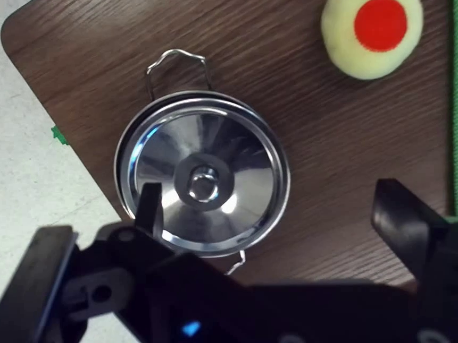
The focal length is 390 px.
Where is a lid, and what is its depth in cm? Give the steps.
Position in the image: (200, 147)
Edges: (134, 119), (274, 225)
Size in pixels = sqrt((274 - 134)**2 + (225 - 119)**2) = 176 px
True size ~ 9.9 cm
Depth = focal length * true size / size in pixels = 390 * 9.9 / 176 = 21.9 cm
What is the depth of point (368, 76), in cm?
20.4
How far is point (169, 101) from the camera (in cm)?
21.1
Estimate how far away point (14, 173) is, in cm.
101.8
